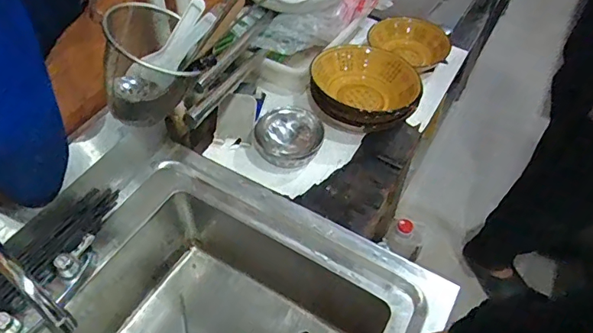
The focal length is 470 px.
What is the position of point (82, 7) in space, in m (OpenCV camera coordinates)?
(-0.246, -0.184, 0.537)

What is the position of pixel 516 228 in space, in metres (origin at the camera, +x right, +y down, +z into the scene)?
(0.713, 0.202, 1.511)

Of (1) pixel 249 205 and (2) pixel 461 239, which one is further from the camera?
(2) pixel 461 239

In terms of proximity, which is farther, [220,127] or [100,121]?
[220,127]

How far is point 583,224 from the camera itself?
140.3 centimetres

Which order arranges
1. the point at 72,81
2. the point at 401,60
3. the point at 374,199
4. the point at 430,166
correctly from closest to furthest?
1. the point at 72,81
2. the point at 374,199
3. the point at 401,60
4. the point at 430,166

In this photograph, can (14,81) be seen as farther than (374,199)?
No

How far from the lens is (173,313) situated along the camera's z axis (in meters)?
0.839

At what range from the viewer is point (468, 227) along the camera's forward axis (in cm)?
160.6

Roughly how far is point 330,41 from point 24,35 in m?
0.550

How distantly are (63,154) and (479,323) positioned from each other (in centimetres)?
53.7

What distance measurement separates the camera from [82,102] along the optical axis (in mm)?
697

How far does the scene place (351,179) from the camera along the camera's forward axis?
0.779 meters

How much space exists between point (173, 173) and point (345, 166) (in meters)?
0.293

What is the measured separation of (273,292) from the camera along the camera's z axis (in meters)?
0.847

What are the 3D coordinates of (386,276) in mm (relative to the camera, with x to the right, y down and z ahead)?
(133, 162, 690)

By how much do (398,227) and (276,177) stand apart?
0.539 meters

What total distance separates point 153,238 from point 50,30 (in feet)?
1.264

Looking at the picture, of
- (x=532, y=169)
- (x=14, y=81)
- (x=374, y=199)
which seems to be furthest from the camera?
(x=532, y=169)

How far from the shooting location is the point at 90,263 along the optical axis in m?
0.693

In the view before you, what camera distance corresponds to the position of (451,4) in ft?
3.917

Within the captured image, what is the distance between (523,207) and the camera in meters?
1.462

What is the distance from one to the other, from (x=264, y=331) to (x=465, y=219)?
1.031m
